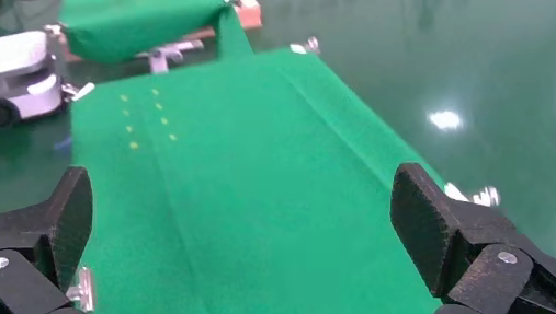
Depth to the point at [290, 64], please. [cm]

102.9 cm

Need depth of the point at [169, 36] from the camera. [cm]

135.7 cm

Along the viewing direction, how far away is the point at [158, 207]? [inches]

28.2 in

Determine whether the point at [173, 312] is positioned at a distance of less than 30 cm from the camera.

no

